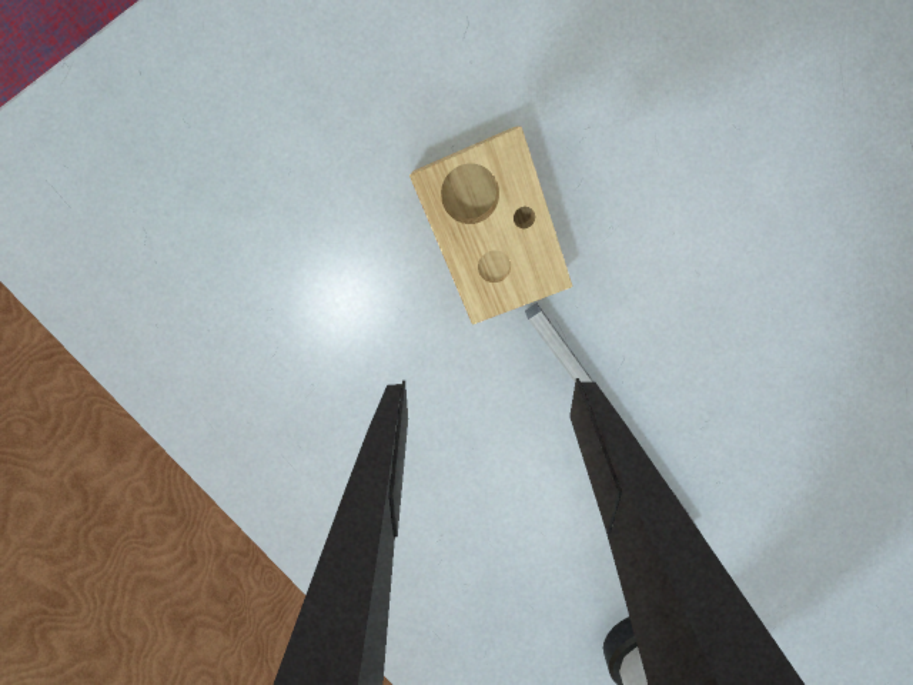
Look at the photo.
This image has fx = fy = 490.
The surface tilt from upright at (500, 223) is 90 deg.
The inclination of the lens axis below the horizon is 66 deg.
